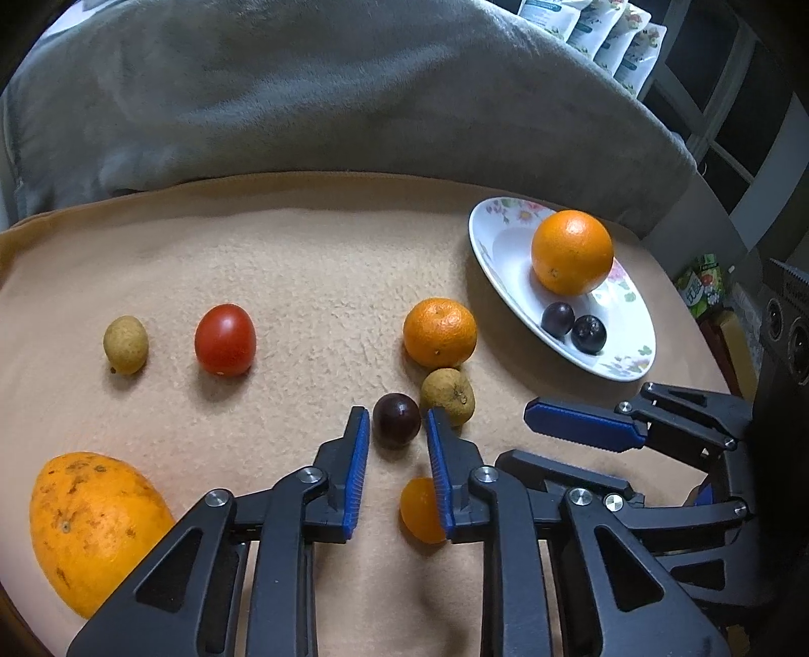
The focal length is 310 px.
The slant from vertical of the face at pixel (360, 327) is 90°.
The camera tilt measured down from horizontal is 53°.
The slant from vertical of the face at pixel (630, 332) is 54°.
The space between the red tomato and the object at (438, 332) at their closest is 69 mm.
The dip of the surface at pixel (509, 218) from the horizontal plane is 30°.
